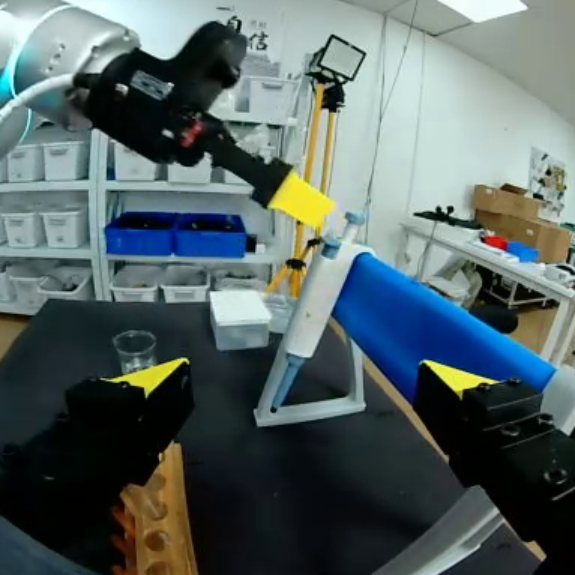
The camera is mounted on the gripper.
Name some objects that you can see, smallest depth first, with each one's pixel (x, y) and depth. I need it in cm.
- blue roll: [398, 322], 21.5 cm
- white storage bin: [240, 320], 55.7 cm
- white storage bin: [62, 159], 140.0 cm
- white desk: [523, 275], 144.7 cm
- white storage bin: [129, 164], 149.5 cm
- white storage bin: [69, 227], 152.1 cm
- blue storage bin: [132, 233], 158.6 cm
- white storage bin: [197, 174], 162.9 cm
- white storage bin: [63, 282], 164.6 cm
- blue storage bin: [527, 254], 166.7 cm
- blue storage bin: [204, 234], 171.9 cm
- white storage bin: [131, 282], 184.4 cm
- white storage bin: [179, 284], 200.6 cm
- cardboard box: [553, 242], 245.8 cm
- cardboard box: [487, 198], 276.0 cm

